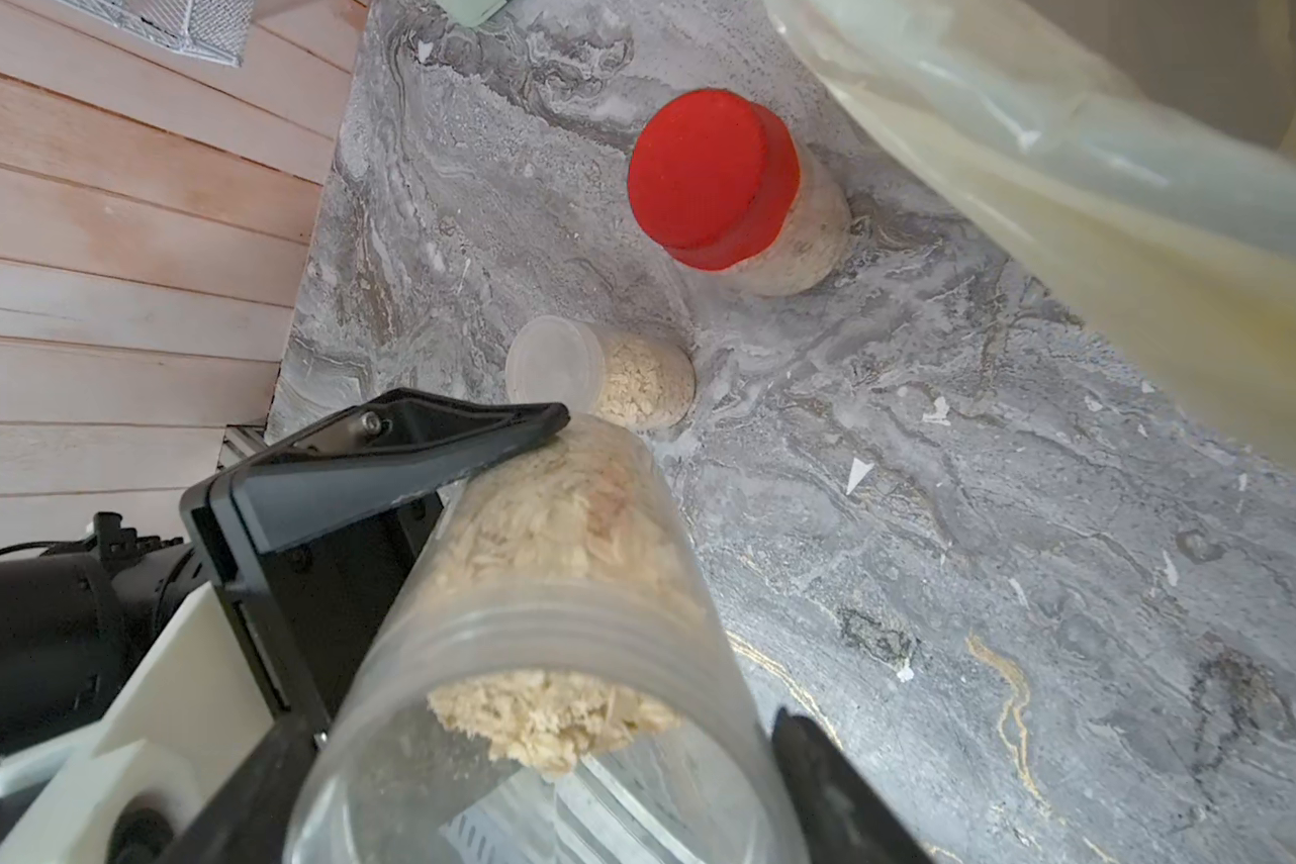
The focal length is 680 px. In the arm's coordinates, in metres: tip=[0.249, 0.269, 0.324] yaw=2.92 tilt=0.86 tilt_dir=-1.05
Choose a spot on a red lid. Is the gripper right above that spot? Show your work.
Red lid: pixel (714, 158)
Going straight down, the gripper lands at: (940, 551)
Error right in the picture ≈ -0.053 m
Error up in the picture ≈ 0.157 m
Picture right, in the arm's axes = (cos(yaw), sin(yaw)) = (cos(2.92), sin(2.92)) = (-0.976, 0.220)
Picture up, in the arm's axes = (-sin(yaw), cos(yaw)) = (-0.220, -0.976)
Move = error right * picture right + error up * picture up = -0.053 * (-0.976, 0.220) + 0.157 * (-0.220, -0.976) = (0.017, -0.165) m
Target = tip + move = (0.249, 0.269) + (0.017, -0.165) = (0.266, 0.104) m
Length of the move = sqrt(0.017^2 + (-0.165)^2) = 0.166 m
Lined up (within 0.02 m)? 0.166 >= 0.02, so no
